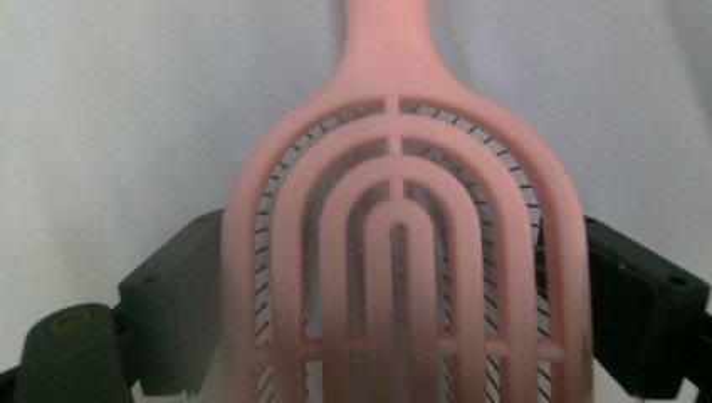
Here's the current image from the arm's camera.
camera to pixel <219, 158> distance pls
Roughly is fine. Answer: 11 centimeters
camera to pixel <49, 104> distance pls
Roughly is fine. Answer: 11 centimeters
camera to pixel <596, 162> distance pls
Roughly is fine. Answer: 11 centimeters
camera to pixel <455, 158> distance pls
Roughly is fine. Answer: 7 centimeters
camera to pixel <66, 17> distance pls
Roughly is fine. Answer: 11 centimeters
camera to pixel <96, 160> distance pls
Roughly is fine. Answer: 11 centimeters
